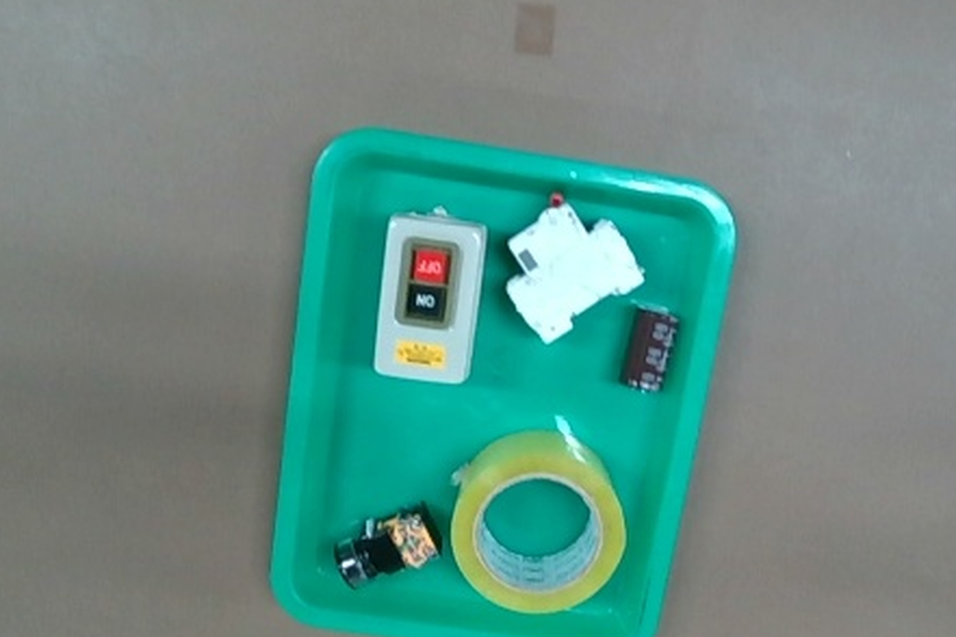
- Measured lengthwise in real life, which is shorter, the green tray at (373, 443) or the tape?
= tape
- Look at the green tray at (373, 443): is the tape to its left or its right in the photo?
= right
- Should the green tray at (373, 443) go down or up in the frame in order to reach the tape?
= down
